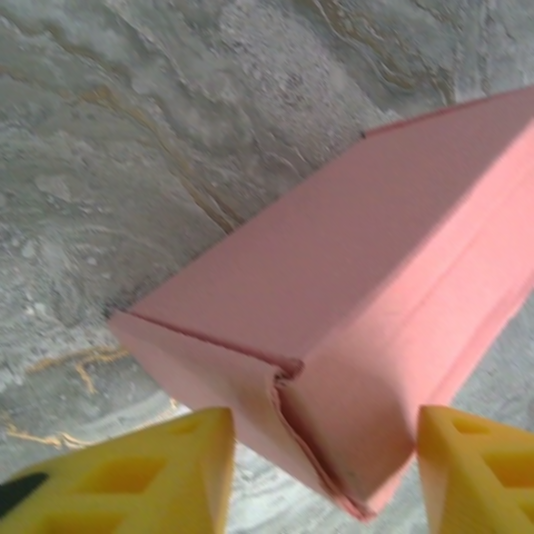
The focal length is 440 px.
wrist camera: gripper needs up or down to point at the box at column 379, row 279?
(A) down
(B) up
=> (B) up
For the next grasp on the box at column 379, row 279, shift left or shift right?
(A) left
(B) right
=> (B) right
